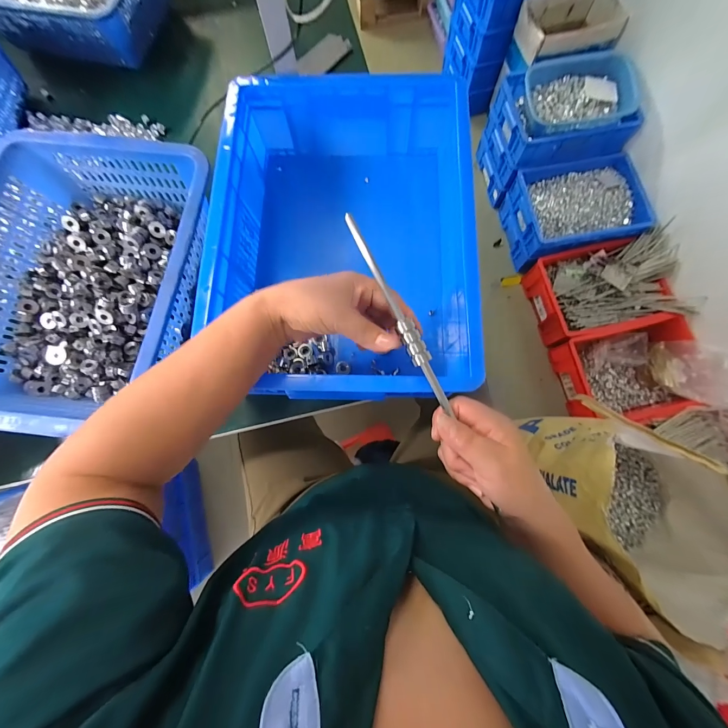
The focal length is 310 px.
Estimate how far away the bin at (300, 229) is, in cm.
40.5
